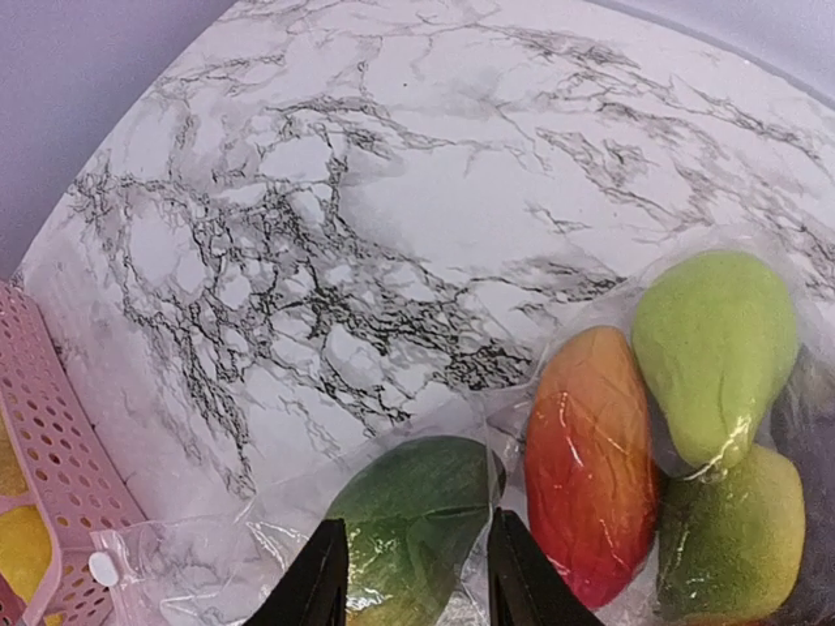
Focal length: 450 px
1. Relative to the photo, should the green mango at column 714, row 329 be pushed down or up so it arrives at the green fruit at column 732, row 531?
down
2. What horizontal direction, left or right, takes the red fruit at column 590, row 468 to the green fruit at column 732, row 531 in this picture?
right
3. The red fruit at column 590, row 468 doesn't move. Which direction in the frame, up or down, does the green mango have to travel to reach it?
down
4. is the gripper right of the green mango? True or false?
false
